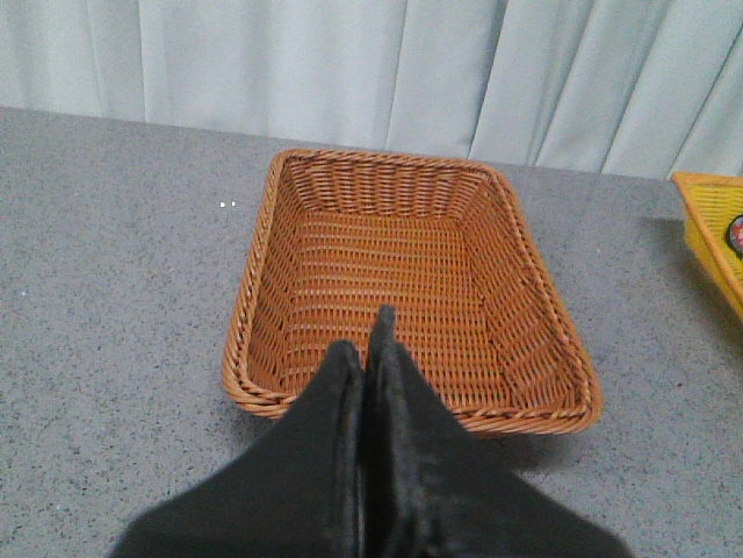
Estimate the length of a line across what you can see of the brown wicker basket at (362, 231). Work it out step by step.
Actual span ~ 24.2 cm
Edge pixels: (243, 277), (562, 305)
Apparent span = sqrt((562 - 243)**2 + (305 - 277)**2) = 320 px
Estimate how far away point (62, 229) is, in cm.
54.6
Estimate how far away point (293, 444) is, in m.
0.079
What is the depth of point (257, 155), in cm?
71.7
